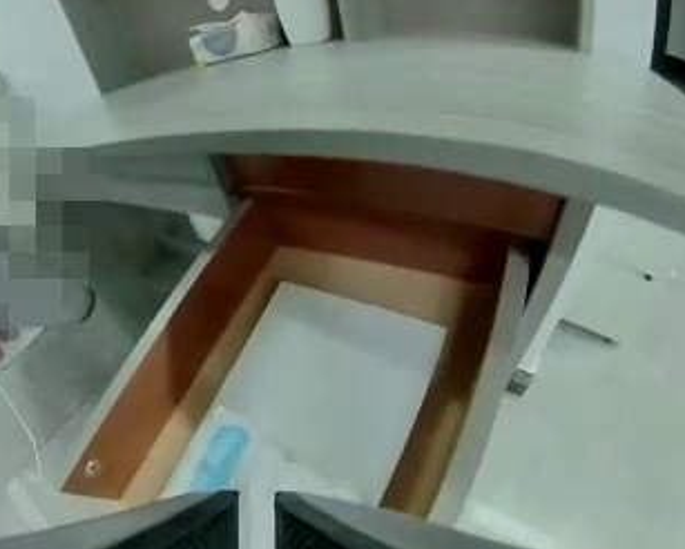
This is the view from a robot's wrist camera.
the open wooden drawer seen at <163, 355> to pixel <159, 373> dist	13 mm.
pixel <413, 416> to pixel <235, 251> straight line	160 mm.
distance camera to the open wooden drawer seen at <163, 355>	188 mm.
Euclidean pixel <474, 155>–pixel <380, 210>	115 mm.
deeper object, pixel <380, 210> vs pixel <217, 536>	Pixel <380, 210>.
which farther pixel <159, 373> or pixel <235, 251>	Pixel <235, 251>.
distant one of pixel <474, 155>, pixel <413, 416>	Pixel <413, 416>.
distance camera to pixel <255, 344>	214 mm.
